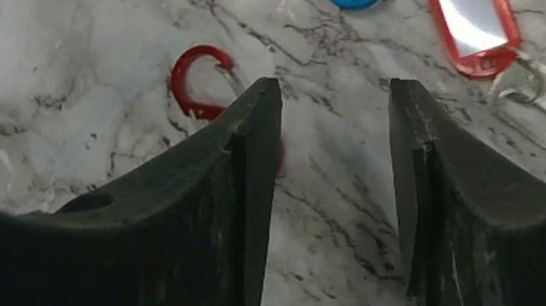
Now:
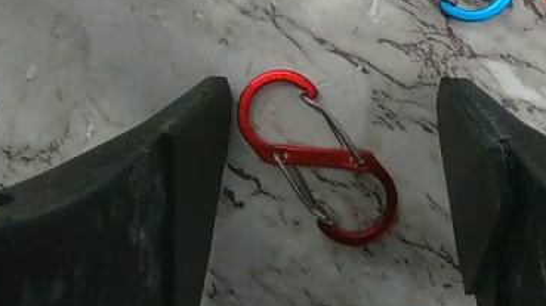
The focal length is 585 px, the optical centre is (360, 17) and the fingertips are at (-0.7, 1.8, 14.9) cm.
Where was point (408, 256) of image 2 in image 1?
[289, 207]
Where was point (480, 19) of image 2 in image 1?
[356, 7]
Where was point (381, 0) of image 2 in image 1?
out of view
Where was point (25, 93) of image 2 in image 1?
[53, 59]
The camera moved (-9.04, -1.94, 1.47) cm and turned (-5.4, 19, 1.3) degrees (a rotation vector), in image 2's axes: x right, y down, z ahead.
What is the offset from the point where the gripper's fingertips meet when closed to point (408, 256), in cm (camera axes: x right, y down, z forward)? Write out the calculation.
Same point in image 1: (289, 207)
Lens distortion: small
Corrected for the turn = (289, 207) rotated by (5.4, -19, -1.3) degrees = (85, 167)
Shift in x = 85 - 408 = -323 px
Pixels from centre = 85 - 360 = -275 px
Depth = (focal length * move right - pixels from centre * move ahead) / shift = (585 * (-9.04) - (-275) * 1.47) / (-323) = (-5288.4 - (-404.25)) / (-323) = -4884.15 / (-323) = 15.1 cm
Right of the camera = (x - centre x) * depth / focal length = (408 - 360) * 15.1 / 585 = 1.2 cm
Down from the camera = (y - centre y) * depth / focal length = (256 - 17) * 15.1 / 585 = 6.2 cm
Offset = (right, down, depth) - fingertips = (1.2, 6.2, 15.1) - (-0.7, 1.8, 14.9) = (1.9, 4.4, 0.2) cm
Would the fingertips close on that exact spot? no
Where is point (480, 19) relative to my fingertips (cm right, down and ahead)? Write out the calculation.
Same point in image 1: (356, 7)
Lens distortion: small
Corrected for the turn = (356, 7) rotated by (5.4, -19, -1.3) degrees = (152, -49)
Shift in x = 152 - 480 = -328 px
Pixels from centre = 152 - 360 = -208 px
Depth = (focal length * move right - pixels from centre * move ahead) / shift = (585 * (-9.04) - (-208) * 1.47) / (-328) = (-5288.4 - (-305.76)) / (-328) = -4982.64 / (-328) = 15.2 cm
Right of the camera = (x - centre x) * depth / focal length = (480 - 360) * 15.2 / 585 = 3.1 cm
Down from the camera = (y - centre y) * depth / focal length = (19 - 17) * 15.2 / 585 = 0.1 cm
Offset = (right, down, depth) - fingertips = (3.1, 0.1, 15.2) - (-0.7, 1.8, 14.9) = (3.8, -1.7, 0.3) cm
Would the fingertips close on that exact spot? maybe
